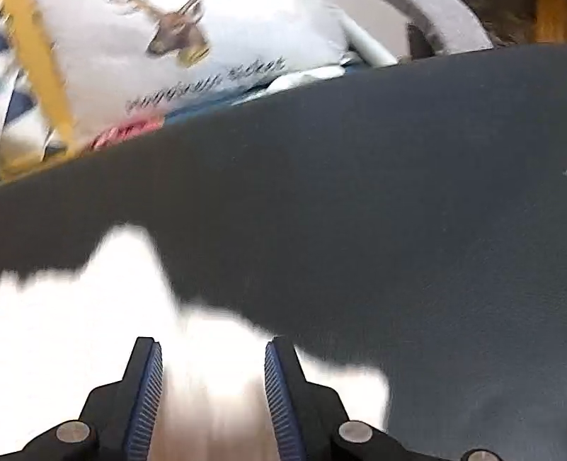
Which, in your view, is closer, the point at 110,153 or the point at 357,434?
the point at 357,434

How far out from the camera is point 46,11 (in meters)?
0.630

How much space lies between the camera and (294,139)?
0.310m

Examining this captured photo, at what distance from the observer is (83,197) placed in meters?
0.317

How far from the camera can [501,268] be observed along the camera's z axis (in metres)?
0.206

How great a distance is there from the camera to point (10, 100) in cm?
66.7

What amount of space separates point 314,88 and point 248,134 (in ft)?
0.248

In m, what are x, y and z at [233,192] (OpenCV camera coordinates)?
(-0.032, -0.025, 0.283)

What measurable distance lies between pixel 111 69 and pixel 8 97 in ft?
0.723

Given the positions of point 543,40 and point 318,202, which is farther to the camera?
point 543,40

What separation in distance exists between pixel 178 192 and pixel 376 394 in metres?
0.191

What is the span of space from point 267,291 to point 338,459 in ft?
0.503

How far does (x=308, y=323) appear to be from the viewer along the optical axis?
209 mm

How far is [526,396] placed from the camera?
0.526ft

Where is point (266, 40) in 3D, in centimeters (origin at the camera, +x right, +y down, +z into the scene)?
(-2.0, -31.5, 67.5)

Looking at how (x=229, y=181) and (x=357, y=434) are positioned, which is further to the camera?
(x=229, y=181)

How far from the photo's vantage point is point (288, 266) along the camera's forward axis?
0.234 m

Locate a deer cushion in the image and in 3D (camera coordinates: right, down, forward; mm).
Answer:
(191,28), at (-139, -328, 640)
